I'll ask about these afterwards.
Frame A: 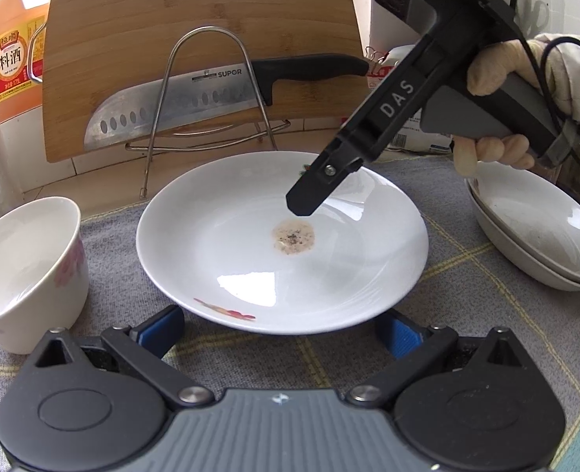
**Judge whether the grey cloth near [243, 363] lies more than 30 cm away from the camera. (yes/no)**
No.

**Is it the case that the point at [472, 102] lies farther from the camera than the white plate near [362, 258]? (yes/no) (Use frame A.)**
No.

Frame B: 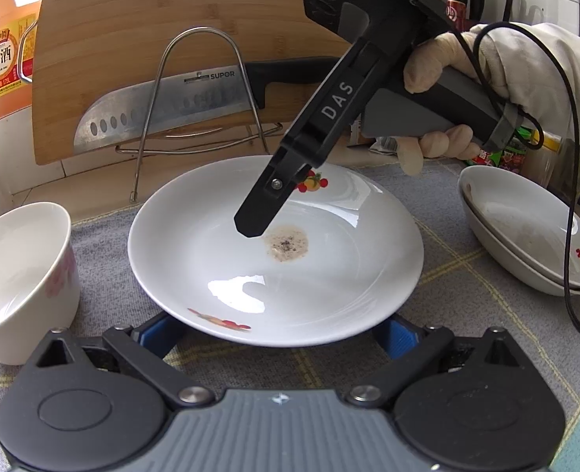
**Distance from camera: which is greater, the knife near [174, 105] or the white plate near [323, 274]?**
The knife.

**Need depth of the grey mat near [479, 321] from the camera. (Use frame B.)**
Around 15.6 cm.

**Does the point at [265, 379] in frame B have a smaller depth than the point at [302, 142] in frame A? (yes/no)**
Yes.

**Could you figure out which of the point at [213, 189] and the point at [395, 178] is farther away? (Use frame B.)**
The point at [395, 178].

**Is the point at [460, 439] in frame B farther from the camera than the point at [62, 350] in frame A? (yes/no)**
No.

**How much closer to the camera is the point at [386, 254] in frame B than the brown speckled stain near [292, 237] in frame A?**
3.7 cm.

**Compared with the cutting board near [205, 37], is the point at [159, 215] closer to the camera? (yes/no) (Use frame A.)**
Yes.

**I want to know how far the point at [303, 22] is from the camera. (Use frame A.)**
Around 25.9 cm.

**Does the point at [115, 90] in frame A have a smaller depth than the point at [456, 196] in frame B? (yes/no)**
Yes.

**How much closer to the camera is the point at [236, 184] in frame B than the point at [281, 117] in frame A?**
6.2 cm.

